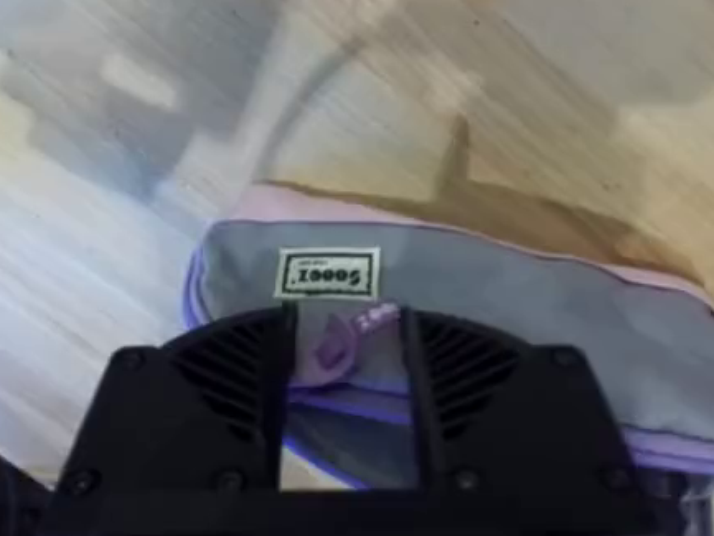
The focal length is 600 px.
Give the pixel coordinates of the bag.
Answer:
[615, 345]

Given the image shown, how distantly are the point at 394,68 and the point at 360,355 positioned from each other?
0.386 feet

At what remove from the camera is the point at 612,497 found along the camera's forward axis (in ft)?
0.361

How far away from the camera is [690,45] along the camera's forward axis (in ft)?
0.731

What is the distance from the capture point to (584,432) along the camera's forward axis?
124 mm

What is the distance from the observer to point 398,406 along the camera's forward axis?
0.631 feet

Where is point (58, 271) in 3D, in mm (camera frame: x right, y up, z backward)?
(-152, -2, -303)

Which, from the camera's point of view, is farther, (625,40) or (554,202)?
(554,202)

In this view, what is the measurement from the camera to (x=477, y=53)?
9.26 inches

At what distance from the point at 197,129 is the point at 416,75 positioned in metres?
0.098

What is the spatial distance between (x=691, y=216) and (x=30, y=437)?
362 mm

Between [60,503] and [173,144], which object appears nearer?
[60,503]

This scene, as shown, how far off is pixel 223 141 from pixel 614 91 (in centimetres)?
16.0

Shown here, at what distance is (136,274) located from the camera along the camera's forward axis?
0.296 meters

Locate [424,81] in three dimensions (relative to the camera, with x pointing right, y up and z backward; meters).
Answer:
(0.027, 0.075, -0.242)

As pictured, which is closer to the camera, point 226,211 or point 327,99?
point 327,99

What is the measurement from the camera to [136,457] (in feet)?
0.393

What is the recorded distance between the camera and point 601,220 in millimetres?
251
